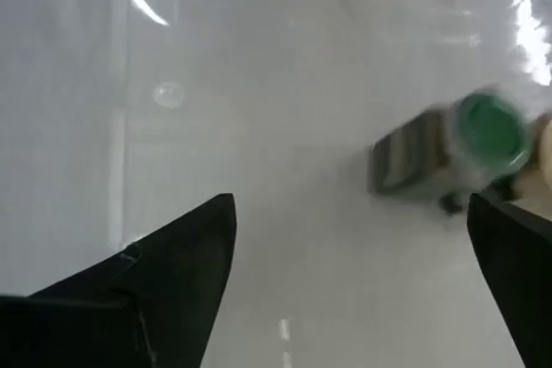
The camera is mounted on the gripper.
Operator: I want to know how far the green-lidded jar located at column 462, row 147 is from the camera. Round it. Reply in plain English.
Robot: The green-lidded jar located at column 462, row 147 sits about 8 inches away.
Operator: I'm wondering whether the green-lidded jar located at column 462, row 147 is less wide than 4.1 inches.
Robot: yes
